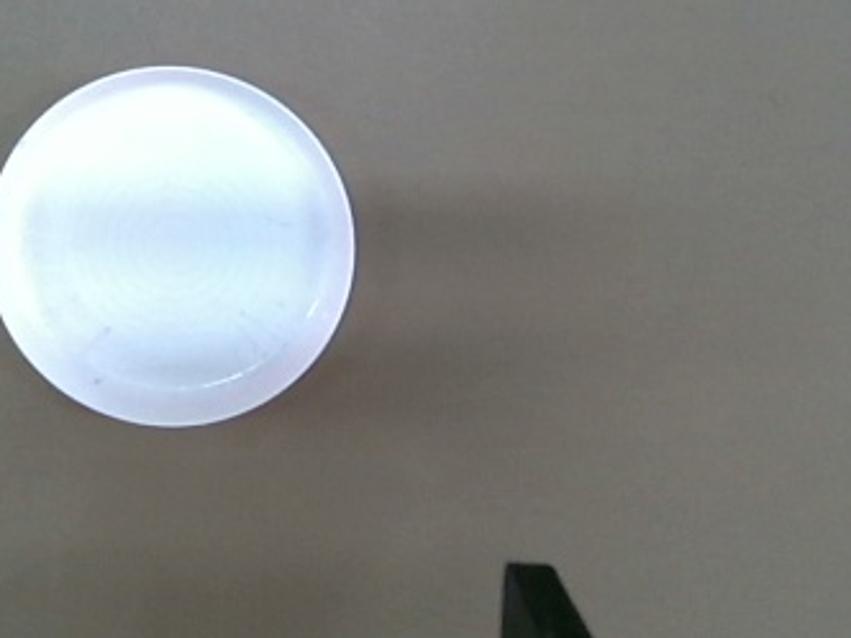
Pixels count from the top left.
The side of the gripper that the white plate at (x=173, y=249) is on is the left.
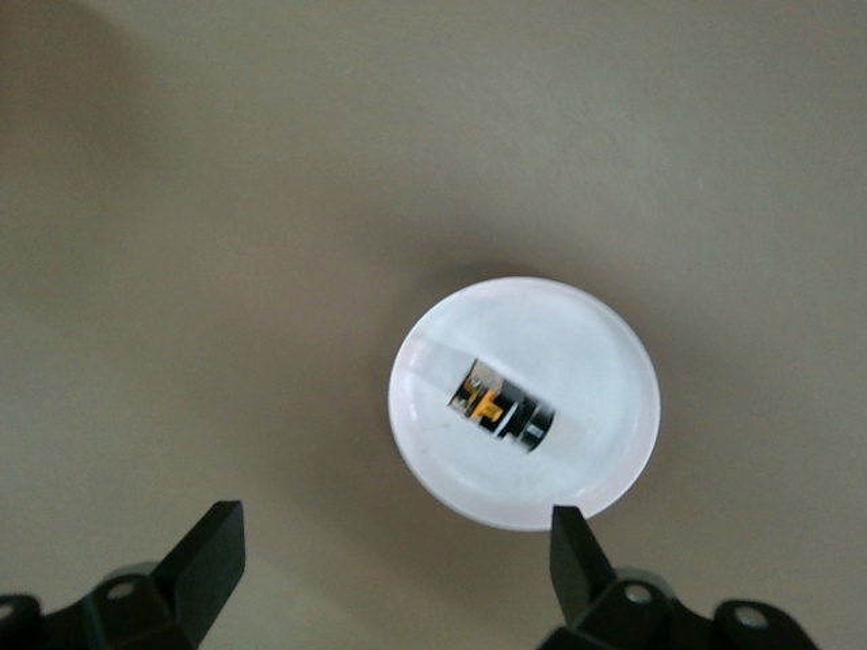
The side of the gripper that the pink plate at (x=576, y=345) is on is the right.
